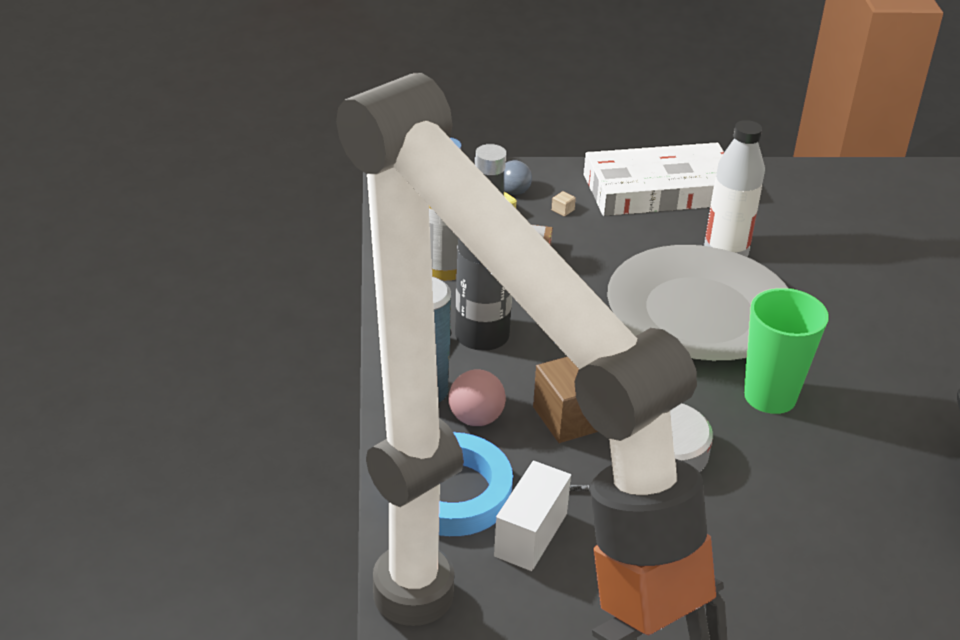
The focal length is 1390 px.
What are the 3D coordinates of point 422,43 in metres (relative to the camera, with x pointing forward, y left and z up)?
(3.563, 0.148, 0.710)

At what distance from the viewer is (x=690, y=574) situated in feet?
3.053

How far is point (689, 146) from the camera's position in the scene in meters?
1.778

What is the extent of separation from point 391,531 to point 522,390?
12.82 inches

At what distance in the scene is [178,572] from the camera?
216.1 centimetres

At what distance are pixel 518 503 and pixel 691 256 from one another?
49.2 centimetres

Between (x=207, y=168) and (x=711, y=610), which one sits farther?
(x=207, y=168)

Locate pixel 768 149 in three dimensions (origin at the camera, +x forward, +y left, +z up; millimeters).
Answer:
(3216, -668, 395)

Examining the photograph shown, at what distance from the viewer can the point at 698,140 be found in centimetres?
323.6

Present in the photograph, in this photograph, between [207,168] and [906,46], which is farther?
[207,168]

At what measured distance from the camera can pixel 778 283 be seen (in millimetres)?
1582

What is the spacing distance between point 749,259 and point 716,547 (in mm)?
443

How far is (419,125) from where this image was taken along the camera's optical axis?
0.928 meters

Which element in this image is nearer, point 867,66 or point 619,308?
point 619,308

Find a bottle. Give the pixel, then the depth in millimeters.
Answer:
[737,191], 1578 millimeters

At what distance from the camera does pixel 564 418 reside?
53.80 inches

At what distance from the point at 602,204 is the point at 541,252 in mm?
814

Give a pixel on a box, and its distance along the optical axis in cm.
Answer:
(653, 178), 171.5 cm

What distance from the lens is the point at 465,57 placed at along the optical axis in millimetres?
3512
